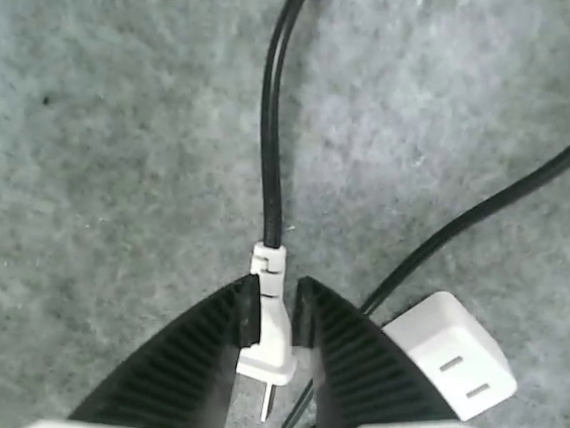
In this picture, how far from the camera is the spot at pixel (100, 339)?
It's 155mm away.
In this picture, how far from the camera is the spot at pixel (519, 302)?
It's 146mm away.
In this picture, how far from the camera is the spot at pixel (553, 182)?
It's 131mm away.
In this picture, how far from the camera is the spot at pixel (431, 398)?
It's 86mm away.
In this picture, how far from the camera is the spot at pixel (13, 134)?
It's 129mm away.
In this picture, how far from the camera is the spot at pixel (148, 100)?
It's 124mm away.
